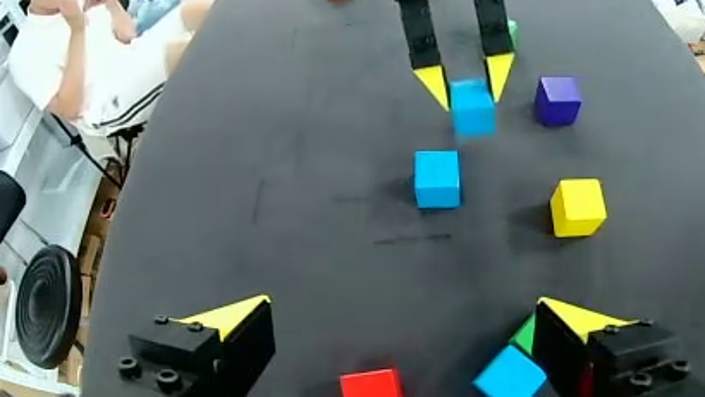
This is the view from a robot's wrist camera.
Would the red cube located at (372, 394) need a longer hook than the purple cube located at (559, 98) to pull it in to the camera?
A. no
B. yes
A.
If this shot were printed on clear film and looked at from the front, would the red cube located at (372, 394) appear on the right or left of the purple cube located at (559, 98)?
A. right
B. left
B.
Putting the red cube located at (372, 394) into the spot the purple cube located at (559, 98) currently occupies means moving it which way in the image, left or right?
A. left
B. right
B.
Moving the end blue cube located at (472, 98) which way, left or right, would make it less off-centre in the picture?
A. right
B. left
B.
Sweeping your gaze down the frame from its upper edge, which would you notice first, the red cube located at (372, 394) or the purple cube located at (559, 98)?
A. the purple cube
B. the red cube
A.
